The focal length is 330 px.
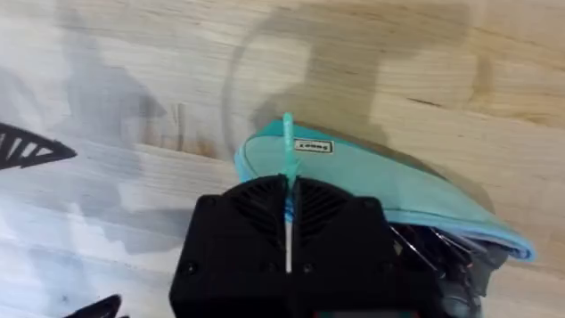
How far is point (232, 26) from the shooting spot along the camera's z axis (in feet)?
0.905

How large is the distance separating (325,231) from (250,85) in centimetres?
19.5

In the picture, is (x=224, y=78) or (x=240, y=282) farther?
(x=224, y=78)

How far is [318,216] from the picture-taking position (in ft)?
0.441

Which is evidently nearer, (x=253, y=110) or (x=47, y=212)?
(x=253, y=110)

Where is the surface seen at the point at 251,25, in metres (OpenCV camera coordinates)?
(-0.026, -0.113, 0.274)

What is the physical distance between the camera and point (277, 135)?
0.876ft

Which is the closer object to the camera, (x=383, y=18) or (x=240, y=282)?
(x=240, y=282)

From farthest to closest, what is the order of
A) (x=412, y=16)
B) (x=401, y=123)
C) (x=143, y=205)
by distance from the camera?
1. (x=143, y=205)
2. (x=401, y=123)
3. (x=412, y=16)

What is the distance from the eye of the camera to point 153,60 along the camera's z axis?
0.289 m

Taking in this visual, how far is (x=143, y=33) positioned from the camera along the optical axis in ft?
0.930

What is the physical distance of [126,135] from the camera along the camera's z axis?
311mm

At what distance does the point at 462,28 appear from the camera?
10.29 inches

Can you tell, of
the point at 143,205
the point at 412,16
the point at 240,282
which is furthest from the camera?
the point at 143,205

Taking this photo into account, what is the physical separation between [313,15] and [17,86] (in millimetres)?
281

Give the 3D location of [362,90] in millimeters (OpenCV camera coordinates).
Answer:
(69, -60, 281)

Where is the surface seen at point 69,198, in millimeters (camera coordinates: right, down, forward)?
(-217, 40, 334)

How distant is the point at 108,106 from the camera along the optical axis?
30.4 centimetres

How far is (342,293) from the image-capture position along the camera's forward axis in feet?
0.321

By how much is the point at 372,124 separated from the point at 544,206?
176 millimetres

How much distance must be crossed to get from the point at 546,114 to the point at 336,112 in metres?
0.178

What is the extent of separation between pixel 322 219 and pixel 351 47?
0.616 ft

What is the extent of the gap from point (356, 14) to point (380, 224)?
7.91 inches
